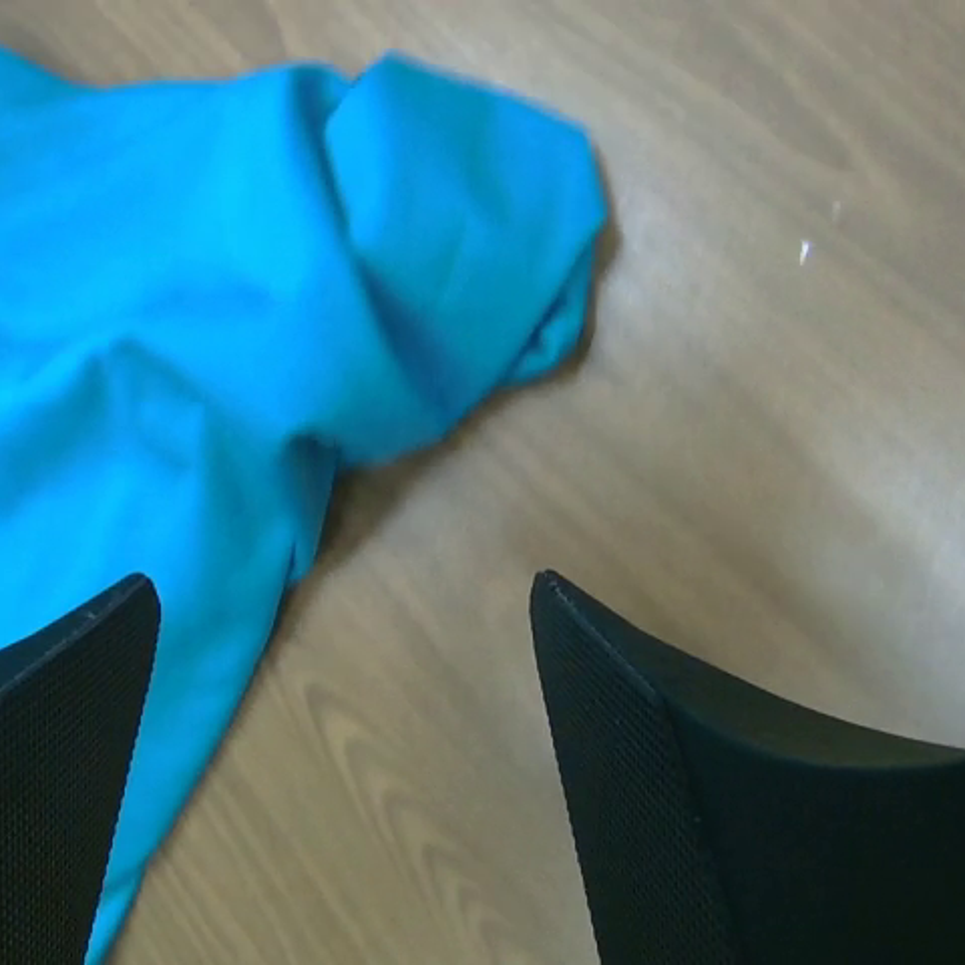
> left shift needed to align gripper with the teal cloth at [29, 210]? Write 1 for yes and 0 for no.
1
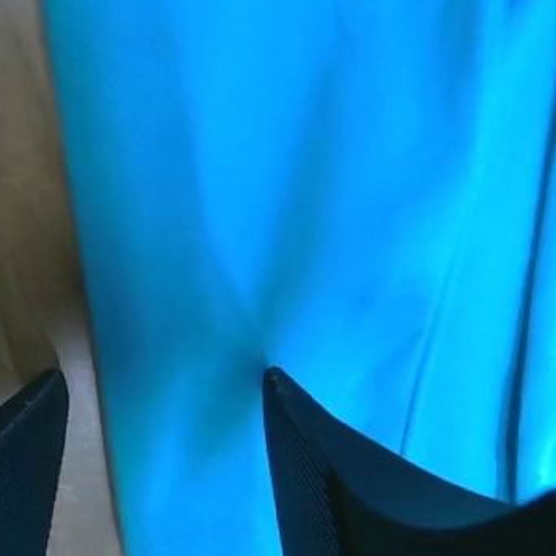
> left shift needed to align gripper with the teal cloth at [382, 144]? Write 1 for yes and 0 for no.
0
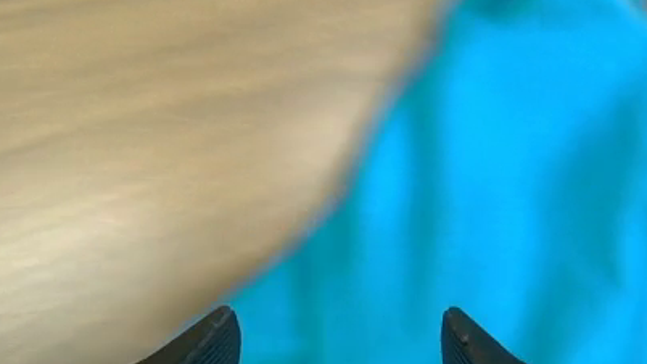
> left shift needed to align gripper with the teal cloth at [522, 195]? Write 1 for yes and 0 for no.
0
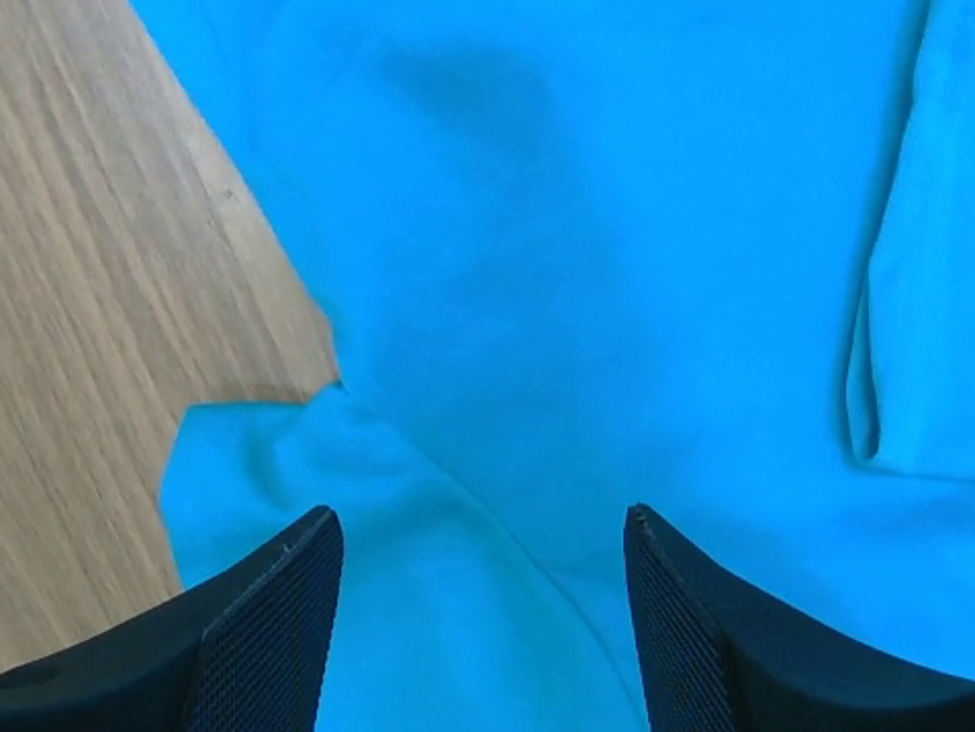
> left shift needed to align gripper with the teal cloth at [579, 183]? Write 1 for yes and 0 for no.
0
